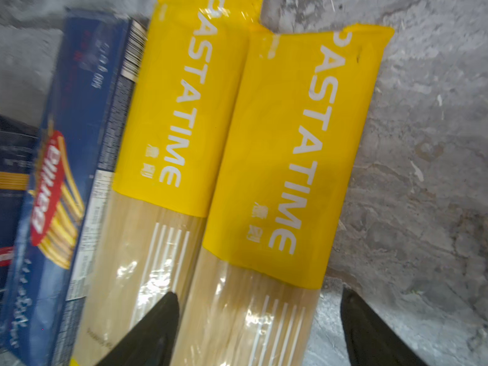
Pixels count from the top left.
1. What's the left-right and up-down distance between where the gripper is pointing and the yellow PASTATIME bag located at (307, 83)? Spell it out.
right: three centimetres and up: eight centimetres
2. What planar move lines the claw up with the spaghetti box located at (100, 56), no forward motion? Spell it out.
left: eleven centimetres and up: ten centimetres
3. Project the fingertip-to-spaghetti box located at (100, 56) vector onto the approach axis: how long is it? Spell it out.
twelve centimetres
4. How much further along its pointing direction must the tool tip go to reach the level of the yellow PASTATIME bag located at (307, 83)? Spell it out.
seven centimetres
